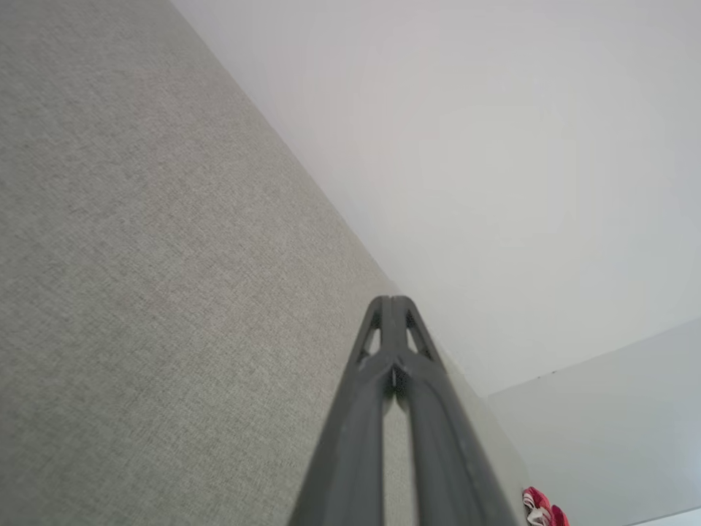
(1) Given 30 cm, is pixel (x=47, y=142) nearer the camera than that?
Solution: Yes
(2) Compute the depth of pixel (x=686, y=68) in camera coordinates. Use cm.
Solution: 42.3 cm
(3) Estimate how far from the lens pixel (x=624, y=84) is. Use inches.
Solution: 18.0 in
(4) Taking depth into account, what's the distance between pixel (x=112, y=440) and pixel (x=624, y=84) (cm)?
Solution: 66.5 cm
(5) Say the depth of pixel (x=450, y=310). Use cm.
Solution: 74.0 cm
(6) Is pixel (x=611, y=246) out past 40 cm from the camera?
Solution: Yes
